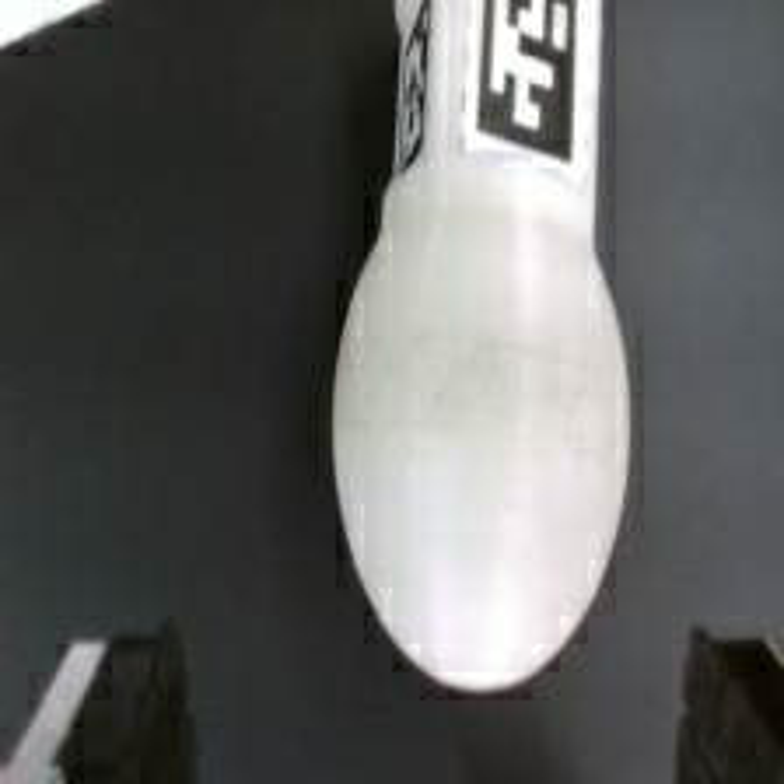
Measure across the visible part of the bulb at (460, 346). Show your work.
True span ≈ 5.3 cm
Edges: (341, 346), (621, 346)
Span in pixels = 621 - 341 = 280 px
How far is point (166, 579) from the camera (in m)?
0.148
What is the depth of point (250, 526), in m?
0.148
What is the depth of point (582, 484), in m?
0.094
